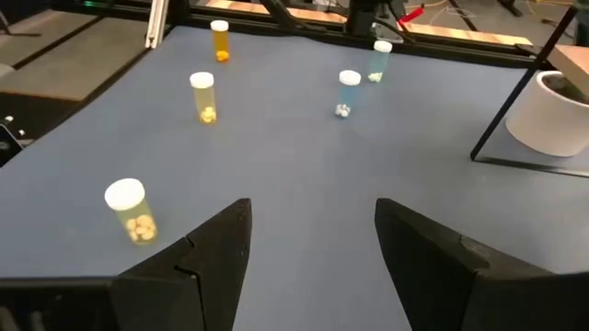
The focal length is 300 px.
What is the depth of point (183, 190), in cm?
30.8
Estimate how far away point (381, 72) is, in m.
0.49
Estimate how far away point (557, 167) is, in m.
0.37
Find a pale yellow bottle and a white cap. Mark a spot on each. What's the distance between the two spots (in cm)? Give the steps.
Pale yellow bottle: at (201, 78), depth: about 35.4 cm
White cap: at (125, 191), depth: about 22.8 cm
Gap across the image: about 12.4 cm
Depth gap = 35.4 - 22.8 = 12.6 cm
Total distance = sqrt(gap across the image^2 + depth gap^2) = sqrt(12.4^2 + 12.6^2) = 17.7 cm
